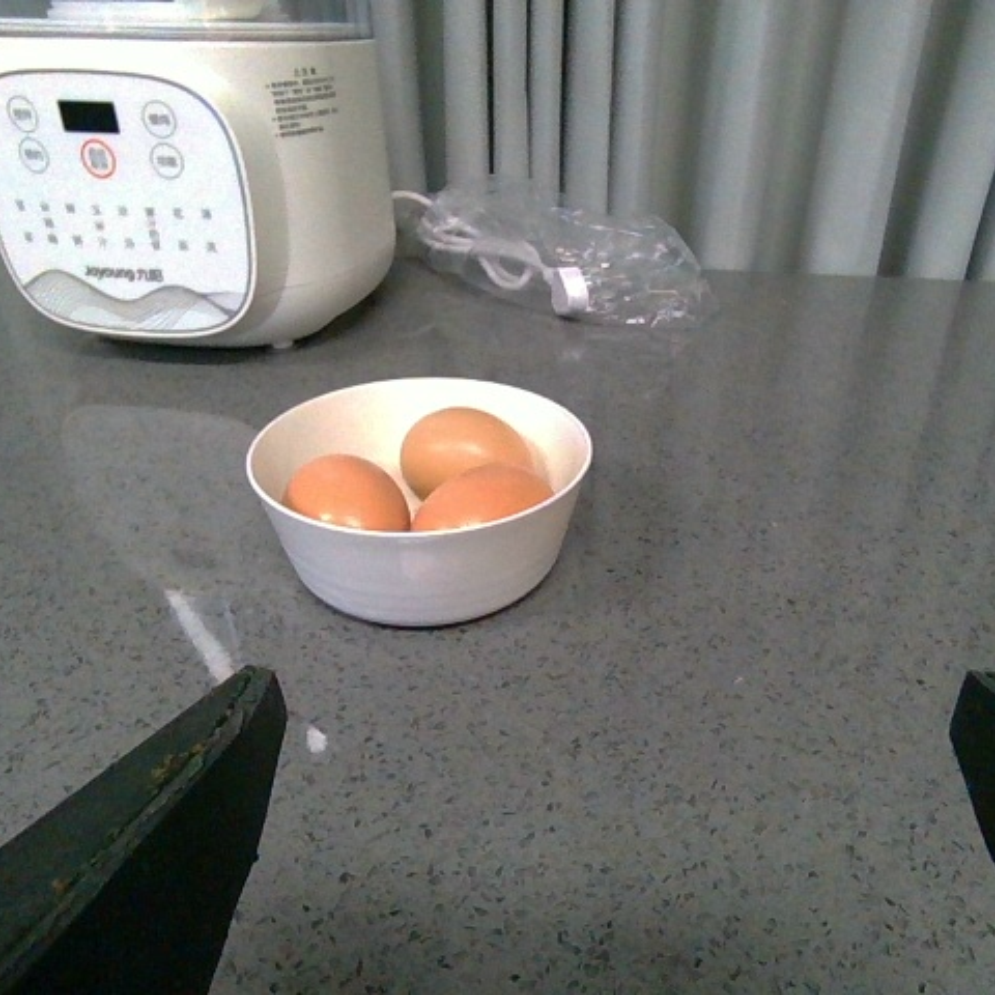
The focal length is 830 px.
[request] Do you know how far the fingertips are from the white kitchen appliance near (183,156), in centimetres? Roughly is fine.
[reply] roughly 40 centimetres
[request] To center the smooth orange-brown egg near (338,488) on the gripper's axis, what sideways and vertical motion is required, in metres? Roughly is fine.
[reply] Move the gripper 0.07 metres left and 0.06 metres down.
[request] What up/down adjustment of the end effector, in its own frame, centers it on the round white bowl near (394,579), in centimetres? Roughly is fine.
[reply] The gripper's vertical error to the round white bowl near (394,579), expressed in its own frame, is 8 centimetres down.
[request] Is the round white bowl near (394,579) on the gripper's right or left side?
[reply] Left, no doubt.
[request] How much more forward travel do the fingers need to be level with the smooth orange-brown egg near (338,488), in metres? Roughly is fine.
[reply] It's 0.16 metres.
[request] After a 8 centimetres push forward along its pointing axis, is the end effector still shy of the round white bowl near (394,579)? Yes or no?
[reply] Yes.
